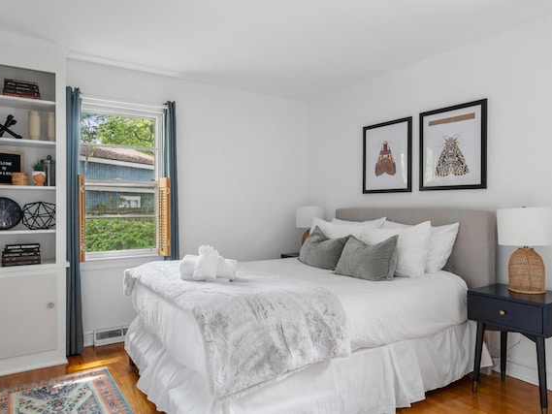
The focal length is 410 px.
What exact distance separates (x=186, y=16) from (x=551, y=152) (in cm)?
276

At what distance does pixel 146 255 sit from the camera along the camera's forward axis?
162 inches

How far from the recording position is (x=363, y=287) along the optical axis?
270 cm

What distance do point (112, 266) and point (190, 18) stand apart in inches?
93.2

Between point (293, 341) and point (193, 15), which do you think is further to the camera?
point (193, 15)

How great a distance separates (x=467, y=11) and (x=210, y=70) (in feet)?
7.53

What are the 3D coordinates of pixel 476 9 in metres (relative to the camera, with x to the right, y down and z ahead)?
(1.36, -1.34, 2.82)

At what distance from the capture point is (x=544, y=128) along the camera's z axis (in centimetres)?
297

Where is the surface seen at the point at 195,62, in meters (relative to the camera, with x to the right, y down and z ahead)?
(-0.76, -1.36, 3.83)

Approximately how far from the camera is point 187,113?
4325 mm

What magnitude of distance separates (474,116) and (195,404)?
2970mm

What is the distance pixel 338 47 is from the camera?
3.47 m

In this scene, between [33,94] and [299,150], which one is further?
[299,150]

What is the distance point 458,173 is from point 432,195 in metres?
0.32

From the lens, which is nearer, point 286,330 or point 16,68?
point 286,330

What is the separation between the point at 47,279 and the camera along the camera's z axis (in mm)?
3297

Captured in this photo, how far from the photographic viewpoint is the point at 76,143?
11.7ft

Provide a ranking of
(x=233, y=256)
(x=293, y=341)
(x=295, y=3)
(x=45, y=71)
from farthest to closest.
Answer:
1. (x=233, y=256)
2. (x=45, y=71)
3. (x=295, y=3)
4. (x=293, y=341)

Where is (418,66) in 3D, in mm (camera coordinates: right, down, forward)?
(1319, -1303, 3832)

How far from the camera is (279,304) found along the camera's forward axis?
2213 millimetres

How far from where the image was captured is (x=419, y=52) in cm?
360

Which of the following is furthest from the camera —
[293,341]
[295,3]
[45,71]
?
[45,71]

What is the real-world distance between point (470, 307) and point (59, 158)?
11.0 ft
